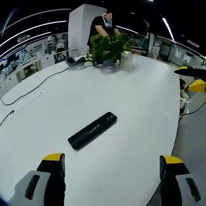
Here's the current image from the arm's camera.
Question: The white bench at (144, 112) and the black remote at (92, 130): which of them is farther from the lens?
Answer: The white bench

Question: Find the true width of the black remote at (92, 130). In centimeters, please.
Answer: 4.0 centimeters

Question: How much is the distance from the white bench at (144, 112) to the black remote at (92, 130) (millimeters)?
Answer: 186 millimeters

